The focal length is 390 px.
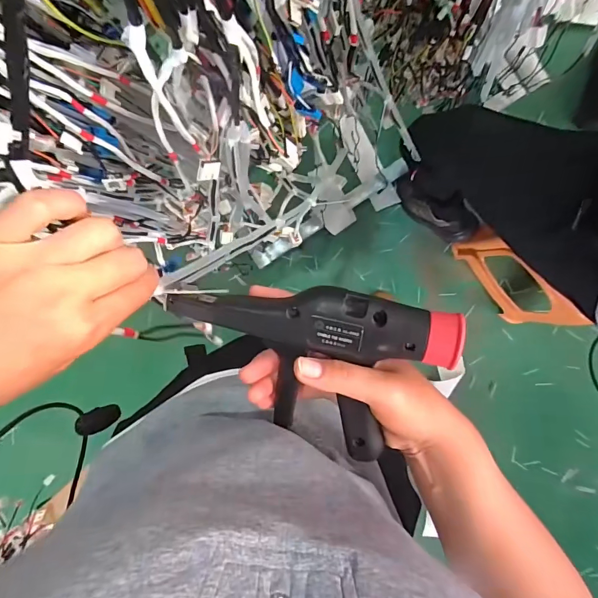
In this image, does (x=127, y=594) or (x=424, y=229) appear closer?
(x=127, y=594)

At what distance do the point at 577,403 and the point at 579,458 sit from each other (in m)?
0.232

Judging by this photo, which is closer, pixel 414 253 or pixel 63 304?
pixel 63 304

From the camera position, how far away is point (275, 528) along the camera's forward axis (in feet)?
0.623

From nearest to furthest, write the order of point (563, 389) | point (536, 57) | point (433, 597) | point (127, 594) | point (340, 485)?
point (127, 594)
point (433, 597)
point (340, 485)
point (536, 57)
point (563, 389)

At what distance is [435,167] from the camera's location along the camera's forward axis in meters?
1.106

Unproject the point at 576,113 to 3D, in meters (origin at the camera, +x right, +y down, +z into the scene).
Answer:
(0.866, -0.577, 1.220)

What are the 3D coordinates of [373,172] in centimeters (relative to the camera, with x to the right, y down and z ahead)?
(22.8, -39.0, 120.5)

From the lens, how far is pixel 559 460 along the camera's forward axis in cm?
140.0

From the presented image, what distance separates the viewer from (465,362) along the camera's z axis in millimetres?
1301

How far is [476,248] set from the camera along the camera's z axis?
1.137m

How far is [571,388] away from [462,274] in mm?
500

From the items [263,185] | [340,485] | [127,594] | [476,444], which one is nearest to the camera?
[127,594]

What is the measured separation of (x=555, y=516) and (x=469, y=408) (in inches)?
18.17

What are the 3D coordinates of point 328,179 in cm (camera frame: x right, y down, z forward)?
(8.8, -35.5, 116.0)

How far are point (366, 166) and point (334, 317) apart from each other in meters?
1.055

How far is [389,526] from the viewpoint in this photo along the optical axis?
8.85 inches

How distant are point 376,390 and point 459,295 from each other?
1182 mm

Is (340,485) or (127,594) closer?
(127,594)

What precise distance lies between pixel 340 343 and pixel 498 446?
1.349 meters

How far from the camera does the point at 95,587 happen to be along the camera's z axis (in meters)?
0.156

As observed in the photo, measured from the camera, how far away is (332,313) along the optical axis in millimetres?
243

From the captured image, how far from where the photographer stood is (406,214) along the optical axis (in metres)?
1.294
